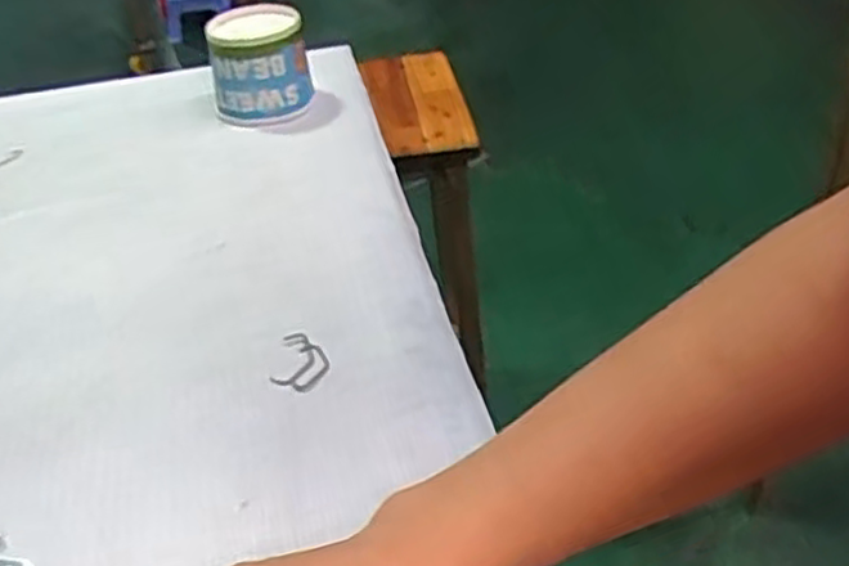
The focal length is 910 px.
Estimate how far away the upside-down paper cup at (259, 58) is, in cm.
77.9
